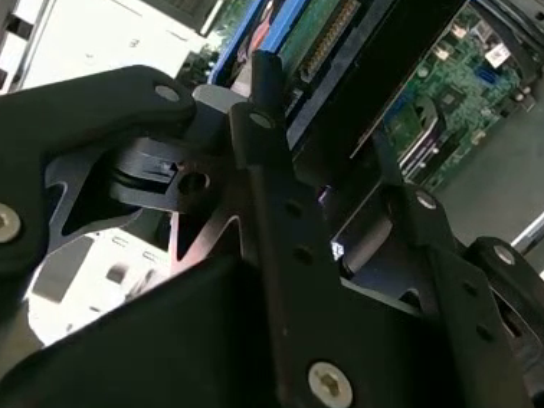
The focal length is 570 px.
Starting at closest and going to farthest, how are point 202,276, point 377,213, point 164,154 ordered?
point 202,276 → point 164,154 → point 377,213

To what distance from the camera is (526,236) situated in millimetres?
357

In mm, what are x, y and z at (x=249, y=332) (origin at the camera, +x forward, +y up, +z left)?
(75, -16, 3)

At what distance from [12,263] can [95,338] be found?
13 mm

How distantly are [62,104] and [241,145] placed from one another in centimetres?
3.1

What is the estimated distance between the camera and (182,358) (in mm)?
69

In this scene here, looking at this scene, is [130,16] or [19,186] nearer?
[19,186]

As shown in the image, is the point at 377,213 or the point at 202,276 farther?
the point at 377,213

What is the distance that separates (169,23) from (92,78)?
0.216m

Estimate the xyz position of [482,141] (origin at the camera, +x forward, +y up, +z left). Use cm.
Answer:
(48.7, 5.4, -18.1)

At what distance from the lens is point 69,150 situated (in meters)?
0.087

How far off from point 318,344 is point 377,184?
0.212ft

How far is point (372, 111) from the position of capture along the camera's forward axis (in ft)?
0.436

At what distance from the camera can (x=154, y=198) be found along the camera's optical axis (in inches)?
4.23

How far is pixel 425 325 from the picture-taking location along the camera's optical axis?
92 millimetres

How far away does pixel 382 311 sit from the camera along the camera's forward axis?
0.091 m

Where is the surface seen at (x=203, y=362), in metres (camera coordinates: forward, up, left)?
(0.070, -0.019, 0.008)

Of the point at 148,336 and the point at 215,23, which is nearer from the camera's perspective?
the point at 148,336

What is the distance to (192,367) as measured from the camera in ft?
0.225

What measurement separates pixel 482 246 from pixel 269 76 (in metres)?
0.061

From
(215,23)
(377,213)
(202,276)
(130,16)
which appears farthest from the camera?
(215,23)

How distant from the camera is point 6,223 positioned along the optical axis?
6.9cm

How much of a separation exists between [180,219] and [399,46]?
6.1 centimetres
